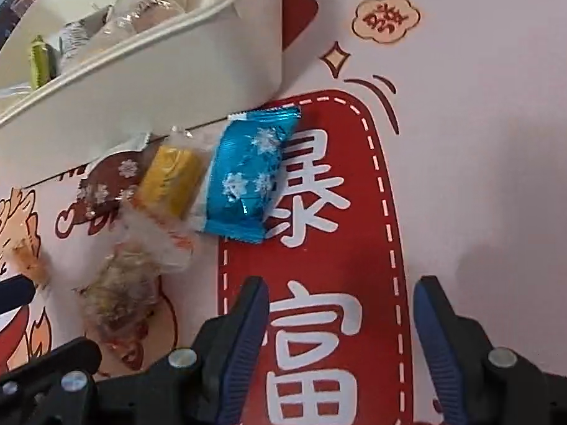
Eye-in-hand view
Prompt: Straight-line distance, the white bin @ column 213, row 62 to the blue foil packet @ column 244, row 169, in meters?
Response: I'd say 0.062 meters.

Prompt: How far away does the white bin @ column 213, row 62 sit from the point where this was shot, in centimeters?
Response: Somewhere near 19.2 centimeters.

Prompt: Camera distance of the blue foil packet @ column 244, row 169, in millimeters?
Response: Its depth is about 193 millimeters.

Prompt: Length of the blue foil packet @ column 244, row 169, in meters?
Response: That's around 0.075 meters.

